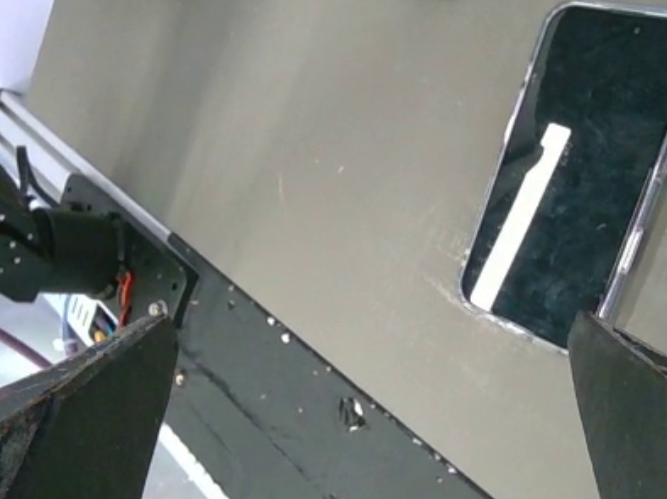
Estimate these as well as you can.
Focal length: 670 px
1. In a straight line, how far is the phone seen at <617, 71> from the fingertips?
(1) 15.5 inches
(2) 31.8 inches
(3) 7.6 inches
(3)
